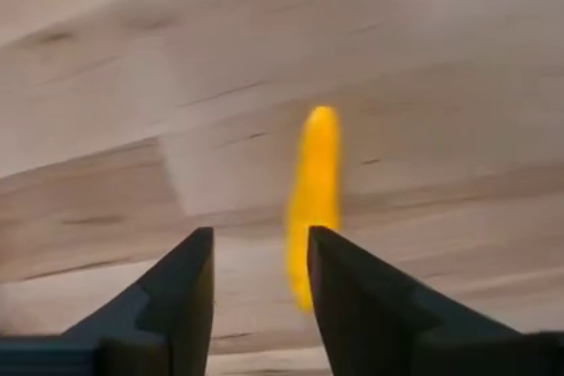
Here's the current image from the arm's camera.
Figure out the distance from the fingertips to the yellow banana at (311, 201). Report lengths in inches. About 1 inch from the yellow banana at (311, 201).
